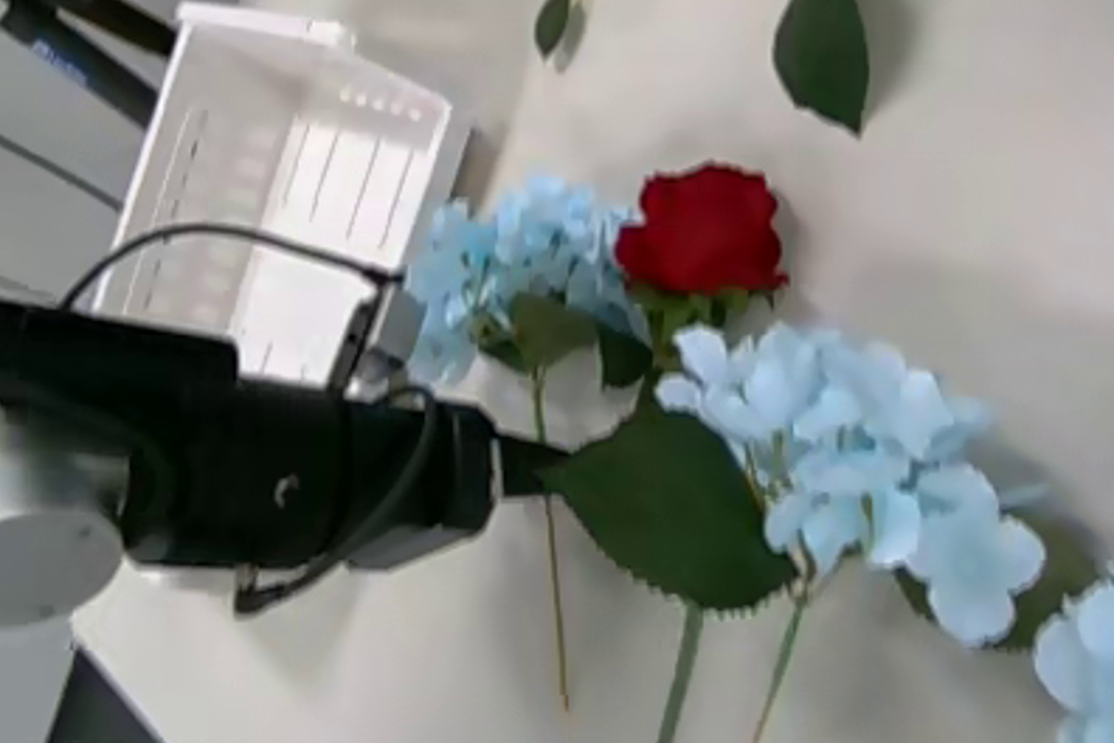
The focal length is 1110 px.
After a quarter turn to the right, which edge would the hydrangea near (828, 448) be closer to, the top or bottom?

bottom

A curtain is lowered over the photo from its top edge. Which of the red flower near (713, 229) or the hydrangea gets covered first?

the red flower

